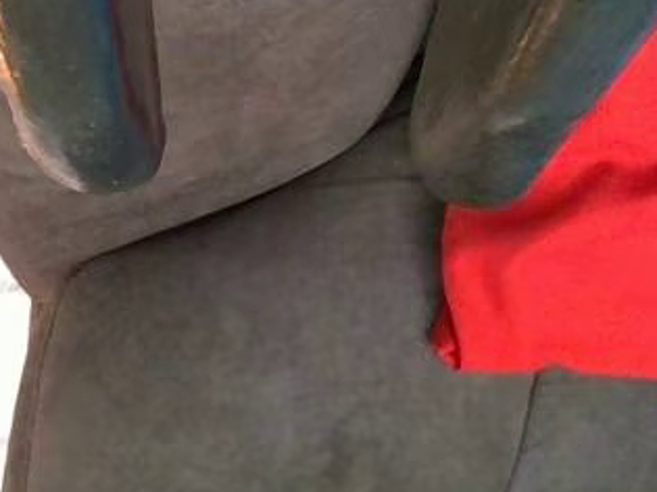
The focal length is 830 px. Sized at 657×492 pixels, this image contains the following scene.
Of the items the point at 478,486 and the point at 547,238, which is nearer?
the point at 547,238

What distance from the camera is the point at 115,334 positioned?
484 millimetres

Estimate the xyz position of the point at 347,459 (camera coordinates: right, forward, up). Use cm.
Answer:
(1.0, 47.7, -12.1)

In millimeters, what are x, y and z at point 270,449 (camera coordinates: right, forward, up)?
(-34, 470, -115)

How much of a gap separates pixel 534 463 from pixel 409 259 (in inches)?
5.57

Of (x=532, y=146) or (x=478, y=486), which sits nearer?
(x=532, y=146)

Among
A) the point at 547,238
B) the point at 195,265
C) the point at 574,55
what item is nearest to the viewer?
the point at 574,55

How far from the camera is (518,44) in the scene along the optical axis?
0.227 ft

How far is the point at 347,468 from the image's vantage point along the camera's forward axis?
477 mm

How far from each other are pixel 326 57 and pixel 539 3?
37.9 centimetres

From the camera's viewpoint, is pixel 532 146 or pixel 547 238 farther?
pixel 547 238

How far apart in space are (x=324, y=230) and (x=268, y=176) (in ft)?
0.156

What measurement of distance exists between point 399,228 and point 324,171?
58mm

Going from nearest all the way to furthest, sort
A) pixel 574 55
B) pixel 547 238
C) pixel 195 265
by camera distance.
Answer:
pixel 574 55 < pixel 547 238 < pixel 195 265

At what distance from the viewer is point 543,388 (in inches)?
19.92

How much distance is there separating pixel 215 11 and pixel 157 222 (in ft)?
0.551

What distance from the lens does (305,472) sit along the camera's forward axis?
1.552 feet

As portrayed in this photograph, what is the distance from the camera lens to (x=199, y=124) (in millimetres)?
442

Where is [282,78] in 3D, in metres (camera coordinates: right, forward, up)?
(-0.025, 0.431, 0.089)

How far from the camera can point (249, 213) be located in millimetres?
502

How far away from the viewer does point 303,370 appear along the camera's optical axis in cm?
47.5

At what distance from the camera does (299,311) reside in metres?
0.480

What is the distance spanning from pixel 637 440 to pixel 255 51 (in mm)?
327
